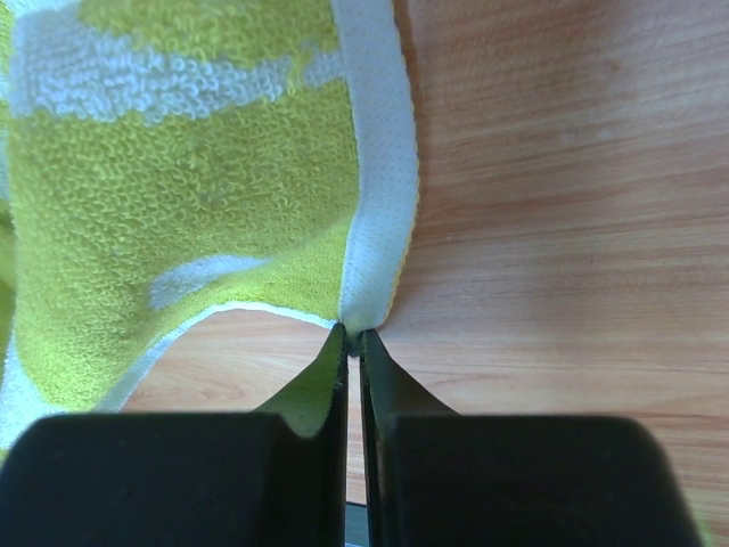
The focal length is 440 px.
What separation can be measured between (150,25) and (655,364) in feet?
0.47

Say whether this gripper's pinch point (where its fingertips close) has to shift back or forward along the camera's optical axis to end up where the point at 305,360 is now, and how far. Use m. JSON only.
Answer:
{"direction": "forward", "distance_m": 0.026}

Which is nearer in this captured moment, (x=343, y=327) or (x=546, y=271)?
(x=546, y=271)

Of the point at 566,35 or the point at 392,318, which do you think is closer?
the point at 566,35

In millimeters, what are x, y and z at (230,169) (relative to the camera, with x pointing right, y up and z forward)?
(-27, 22, 93)

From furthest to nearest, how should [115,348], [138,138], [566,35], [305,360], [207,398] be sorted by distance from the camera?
[207,398]
[305,360]
[115,348]
[138,138]
[566,35]

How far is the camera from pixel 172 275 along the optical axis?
117 mm

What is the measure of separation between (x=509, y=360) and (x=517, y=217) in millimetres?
58

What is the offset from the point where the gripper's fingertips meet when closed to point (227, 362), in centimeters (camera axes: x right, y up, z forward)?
(-5.8, -2.1, 4.9)

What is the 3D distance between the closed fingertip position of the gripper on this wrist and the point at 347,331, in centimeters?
1.6

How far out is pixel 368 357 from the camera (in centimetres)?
10.9

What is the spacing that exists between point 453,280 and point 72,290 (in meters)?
0.10

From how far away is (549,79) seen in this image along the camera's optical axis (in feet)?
0.24

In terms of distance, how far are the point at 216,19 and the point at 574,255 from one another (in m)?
0.09

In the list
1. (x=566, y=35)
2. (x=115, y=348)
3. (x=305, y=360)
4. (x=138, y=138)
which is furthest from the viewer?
(x=305, y=360)

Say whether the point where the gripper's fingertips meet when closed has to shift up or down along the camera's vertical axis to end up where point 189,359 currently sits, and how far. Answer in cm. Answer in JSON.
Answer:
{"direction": "down", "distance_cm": 2.1}

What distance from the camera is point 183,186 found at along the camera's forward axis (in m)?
0.10

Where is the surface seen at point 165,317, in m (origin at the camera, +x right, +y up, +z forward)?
(-0.059, -0.014, 0.135)

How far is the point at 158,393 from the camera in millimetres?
261

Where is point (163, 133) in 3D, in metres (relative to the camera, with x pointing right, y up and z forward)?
(-0.039, 0.028, 0.088)

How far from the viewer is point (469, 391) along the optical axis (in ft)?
0.52

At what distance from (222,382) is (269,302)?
9.6 centimetres

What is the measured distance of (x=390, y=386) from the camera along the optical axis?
0.09m

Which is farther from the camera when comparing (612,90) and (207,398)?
(207,398)

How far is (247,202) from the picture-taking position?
0.324ft

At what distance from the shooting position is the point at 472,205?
3.82 inches

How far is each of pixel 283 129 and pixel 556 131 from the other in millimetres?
52
